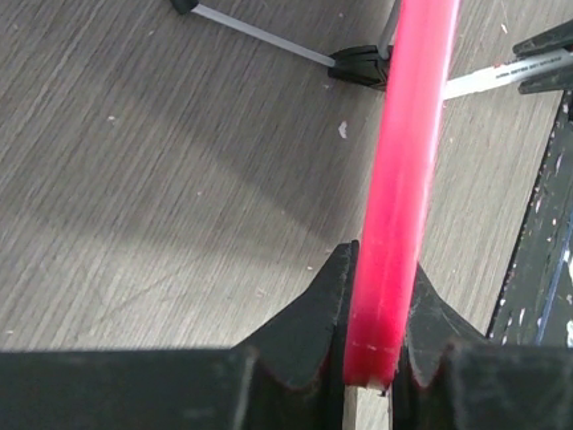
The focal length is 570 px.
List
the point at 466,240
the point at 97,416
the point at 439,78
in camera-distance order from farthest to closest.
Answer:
the point at 466,240, the point at 439,78, the point at 97,416

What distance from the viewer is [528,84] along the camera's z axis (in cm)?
24.5

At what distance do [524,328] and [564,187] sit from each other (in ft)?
0.426

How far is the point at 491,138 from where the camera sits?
416mm

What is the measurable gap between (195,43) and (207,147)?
0.168ft

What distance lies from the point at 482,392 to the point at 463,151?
15.06 inches

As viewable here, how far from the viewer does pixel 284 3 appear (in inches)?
12.29

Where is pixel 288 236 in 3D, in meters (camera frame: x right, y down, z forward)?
(0.002, 0.012, 0.320)

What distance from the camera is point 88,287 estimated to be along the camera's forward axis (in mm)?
266

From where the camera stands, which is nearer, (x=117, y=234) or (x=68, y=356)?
(x=68, y=356)

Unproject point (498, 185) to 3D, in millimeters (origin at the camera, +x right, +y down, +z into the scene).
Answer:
(163, -23, 422)

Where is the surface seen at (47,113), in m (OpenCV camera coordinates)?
(-0.097, -0.042, 0.253)

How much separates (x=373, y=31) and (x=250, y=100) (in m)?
0.100

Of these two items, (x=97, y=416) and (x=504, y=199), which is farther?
(x=504, y=199)

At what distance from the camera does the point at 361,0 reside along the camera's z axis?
13.44 inches

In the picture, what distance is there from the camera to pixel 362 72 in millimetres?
334

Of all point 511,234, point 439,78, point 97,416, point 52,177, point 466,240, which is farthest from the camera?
point 511,234

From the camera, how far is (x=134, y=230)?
275mm

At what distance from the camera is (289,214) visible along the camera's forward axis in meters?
0.320

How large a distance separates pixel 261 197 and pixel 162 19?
9.9 cm

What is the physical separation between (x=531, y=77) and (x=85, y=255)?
0.694 ft

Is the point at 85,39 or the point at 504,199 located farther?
the point at 504,199

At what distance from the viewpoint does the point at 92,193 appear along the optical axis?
265 mm
